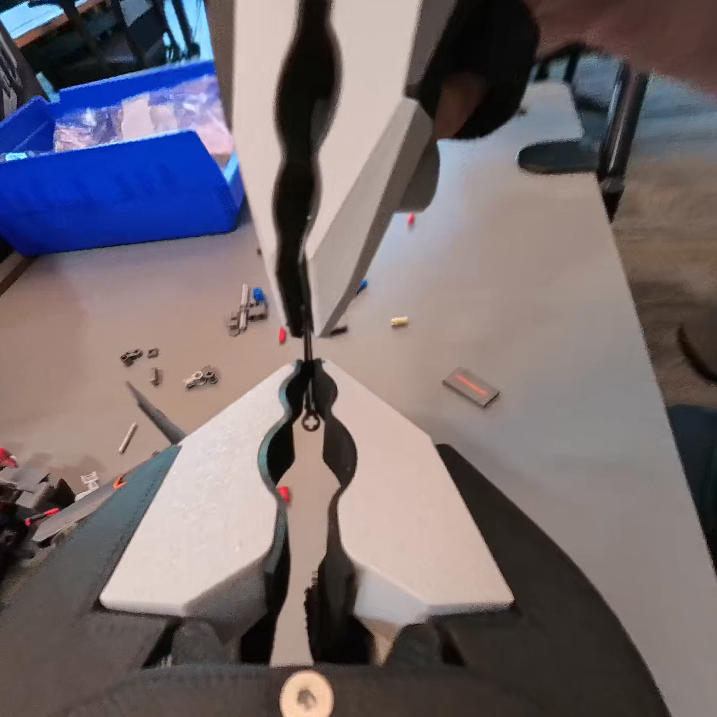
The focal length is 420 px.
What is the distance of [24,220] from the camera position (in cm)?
43.4

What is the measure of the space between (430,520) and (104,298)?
426mm

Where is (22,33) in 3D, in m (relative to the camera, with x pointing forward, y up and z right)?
(1.733, 1.299, -1.376)

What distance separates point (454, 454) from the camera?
9.3cm

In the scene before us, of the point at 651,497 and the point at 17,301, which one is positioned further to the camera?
the point at 17,301

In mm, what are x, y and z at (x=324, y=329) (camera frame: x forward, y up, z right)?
(132, 8, -12)

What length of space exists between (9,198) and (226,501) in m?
0.509

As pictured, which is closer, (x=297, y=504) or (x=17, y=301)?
(x=297, y=504)

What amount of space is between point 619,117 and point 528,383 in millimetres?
352

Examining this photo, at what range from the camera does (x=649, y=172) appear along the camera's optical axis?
6.122ft

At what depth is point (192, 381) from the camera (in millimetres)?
301

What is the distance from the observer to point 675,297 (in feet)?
4.597

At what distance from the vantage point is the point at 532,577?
6.7 cm

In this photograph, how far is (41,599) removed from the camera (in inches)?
2.15

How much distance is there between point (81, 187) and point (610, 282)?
1.545ft

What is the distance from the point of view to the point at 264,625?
19.0cm

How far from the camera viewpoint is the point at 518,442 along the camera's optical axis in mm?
254

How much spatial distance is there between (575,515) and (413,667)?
8.09 inches

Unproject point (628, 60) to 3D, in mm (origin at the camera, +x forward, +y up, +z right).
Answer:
(213, 124, 112)

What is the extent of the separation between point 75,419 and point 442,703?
335mm
